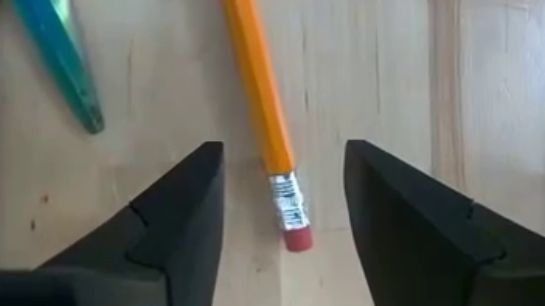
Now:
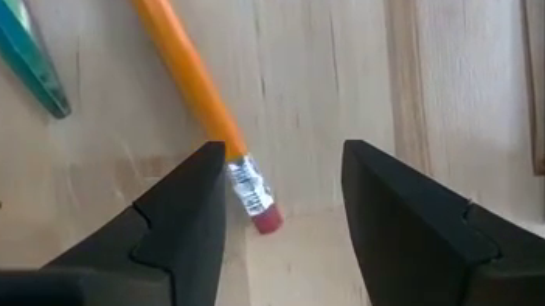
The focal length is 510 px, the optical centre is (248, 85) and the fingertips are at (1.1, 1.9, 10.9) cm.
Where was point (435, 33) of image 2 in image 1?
[476, 56]
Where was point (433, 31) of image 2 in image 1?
[475, 54]
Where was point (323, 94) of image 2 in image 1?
[364, 112]
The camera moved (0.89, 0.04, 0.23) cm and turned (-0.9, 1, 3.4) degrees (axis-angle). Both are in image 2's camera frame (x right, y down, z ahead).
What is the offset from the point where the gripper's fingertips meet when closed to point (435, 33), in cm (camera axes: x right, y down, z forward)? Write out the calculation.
Match in image 1: (476, 56)
Lens distortion: small
Corrected for the turn = (476, 56) rotated by (0.9, -1, -3.4) degrees = (463, 35)
Disparity in x = 463 - 435 = 28 px
Pixels from centre = 463 - 248 = 215 px
Depth = (focal length * move right - pixels from centre * move ahead) / disparity = (510 * 0.89 - 215 * 0.23) / 28 = (453.9 - 49.45) / 28 = 404.45 / 28 = 14.4 cm
Right of the camera = (x - centre x) * depth / focal length = (435 - 248) * 14.4 / 510 = 5.3 cm
Down from the camera = (y - centre y) * depth / focal length = (33 - 85) * 14.4 / 510 = -1.5 cm
From the fingertips = (right, down, depth) - fingertips = (5.3, -1.5, 14.4) - (1.1, 1.9, 10.9) = (4.2, -3.4, 3.5) cm
Would closing now pinch that exact spot? no
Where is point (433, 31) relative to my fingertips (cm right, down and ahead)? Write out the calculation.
Match in image 1: (475, 54)
Lens distortion: small
Corrected for the turn = (475, 54) rotated by (0.9, -1, -3.4) degrees = (462, 33)
Disparity in x = 462 - 433 = 29 px
Pixels from centre = 462 - 248 = 214 px
Depth = (focal length * move right - pixels from centre * move ahead) / disparity = (510 * 0.89 - 214 * 0.23) / 29 = (453.9 - 49.22) / 29 = 404.68 / 29 = 14.0 cm
Right of the camera = (x - centre x) * depth / focal length = (433 - 248) * 14.0 / 510 = 5.1 cm
Down from the camera = (y - centre y) * depth / focal length = (31 - 85) * 14.0 / 510 = -1.5 cm
From the fingertips = (right, down, depth) - fingertips = (5.1, -1.5, 14.0) - (1.1, 1.9, 10.9) = (4.0, -3.4, 3.1) cm
Would closing now pinch that exact spot? no
